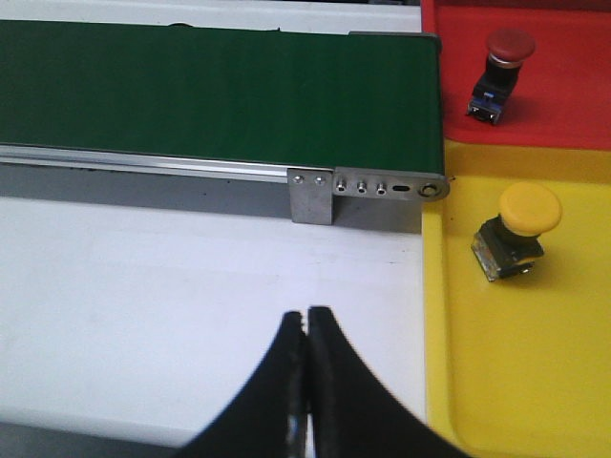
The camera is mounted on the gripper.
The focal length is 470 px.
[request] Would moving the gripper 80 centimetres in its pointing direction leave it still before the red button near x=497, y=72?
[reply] no
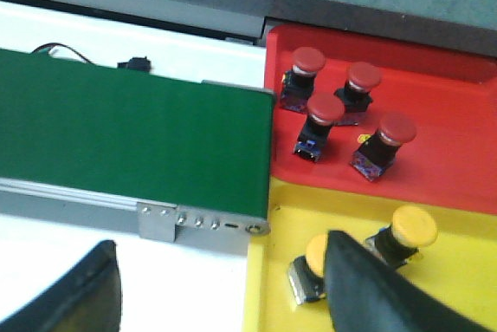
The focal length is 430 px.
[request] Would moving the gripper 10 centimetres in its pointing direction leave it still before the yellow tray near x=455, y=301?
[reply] yes
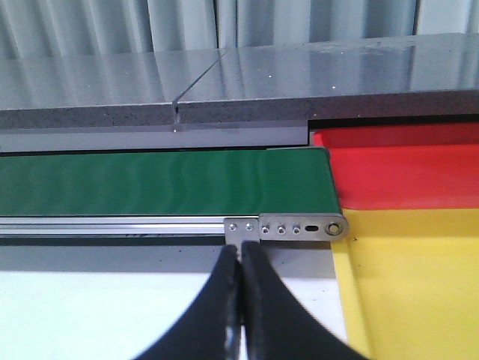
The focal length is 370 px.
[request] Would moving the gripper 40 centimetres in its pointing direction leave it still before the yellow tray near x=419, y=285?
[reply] no
